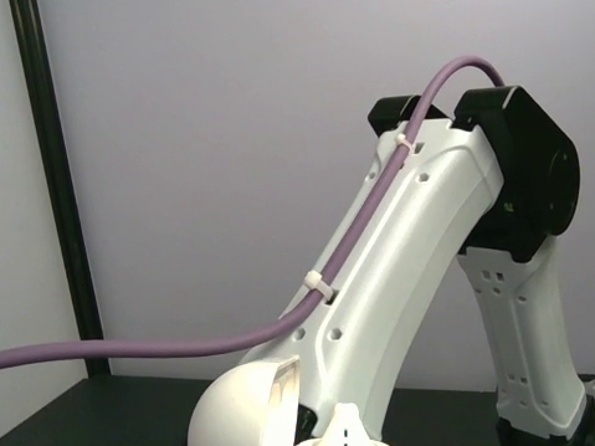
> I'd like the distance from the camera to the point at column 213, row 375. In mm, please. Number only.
962
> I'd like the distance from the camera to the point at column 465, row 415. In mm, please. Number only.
712
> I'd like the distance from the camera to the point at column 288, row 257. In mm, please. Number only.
873
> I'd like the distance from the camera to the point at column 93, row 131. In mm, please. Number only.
932
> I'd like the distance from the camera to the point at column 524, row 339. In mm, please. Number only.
380
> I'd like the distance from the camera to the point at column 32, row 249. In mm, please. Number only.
911
